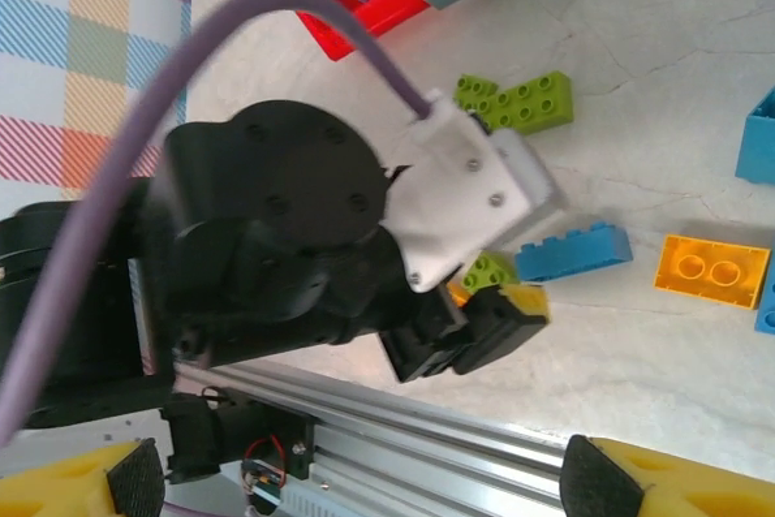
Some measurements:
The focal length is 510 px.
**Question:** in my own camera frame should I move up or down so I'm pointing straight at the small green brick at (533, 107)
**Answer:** Up

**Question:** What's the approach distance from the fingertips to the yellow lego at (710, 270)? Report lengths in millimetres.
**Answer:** 177 mm

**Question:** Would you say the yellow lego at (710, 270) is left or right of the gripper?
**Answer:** Right

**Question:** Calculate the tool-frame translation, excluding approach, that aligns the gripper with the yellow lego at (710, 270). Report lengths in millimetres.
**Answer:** 190 mm to the right, then 46 mm down

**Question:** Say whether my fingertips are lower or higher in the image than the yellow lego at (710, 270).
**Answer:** Lower

